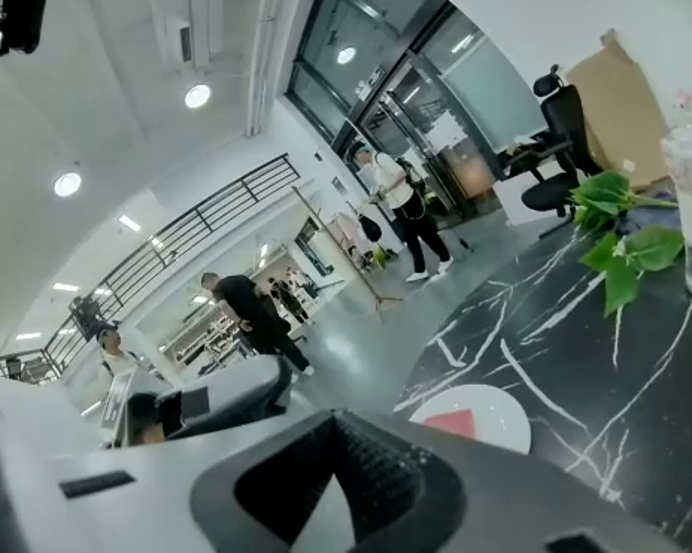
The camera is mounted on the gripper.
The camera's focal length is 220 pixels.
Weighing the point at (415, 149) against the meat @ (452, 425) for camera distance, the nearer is the meat @ (452, 425).
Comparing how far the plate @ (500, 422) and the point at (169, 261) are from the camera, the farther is the point at (169, 261).
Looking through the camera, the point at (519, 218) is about 218 cm away.
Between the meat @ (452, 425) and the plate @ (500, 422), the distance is 5 cm.
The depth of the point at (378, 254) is 473 cm.
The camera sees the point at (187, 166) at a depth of 448 cm.
